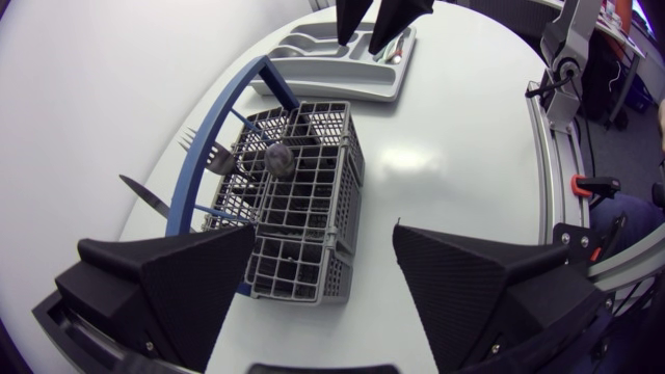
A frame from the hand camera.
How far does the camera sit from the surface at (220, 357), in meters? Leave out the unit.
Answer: 0.25
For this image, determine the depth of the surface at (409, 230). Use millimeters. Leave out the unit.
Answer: 91
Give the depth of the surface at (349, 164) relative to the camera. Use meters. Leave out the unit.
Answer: 0.27
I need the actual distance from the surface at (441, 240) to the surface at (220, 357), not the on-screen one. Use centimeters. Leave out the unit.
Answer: 38
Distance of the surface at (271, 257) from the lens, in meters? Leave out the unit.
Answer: 0.20
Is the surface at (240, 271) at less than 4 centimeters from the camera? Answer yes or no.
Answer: No
